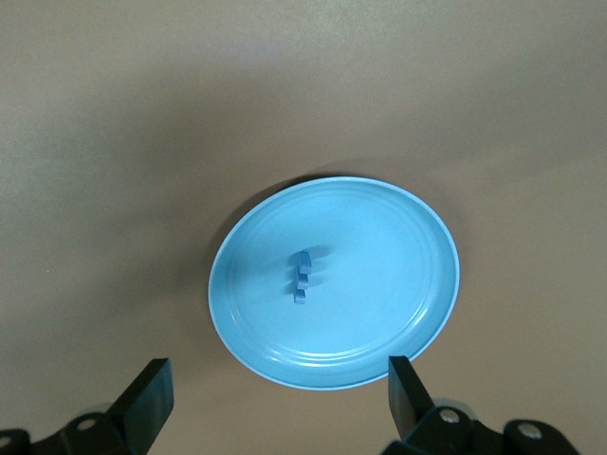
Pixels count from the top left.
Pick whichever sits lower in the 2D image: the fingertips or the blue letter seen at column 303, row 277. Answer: The fingertips are lower in the 2D image.
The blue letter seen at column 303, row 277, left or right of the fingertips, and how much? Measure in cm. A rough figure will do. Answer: To line the gripper up with the blue letter seen at column 303, row 277, it needs to move 1cm to the right.
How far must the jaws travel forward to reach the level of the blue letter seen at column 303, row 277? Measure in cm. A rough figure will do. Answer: Along where the gripper points, the separation between its tips and the blue letter seen at column 303, row 277 is 12cm.
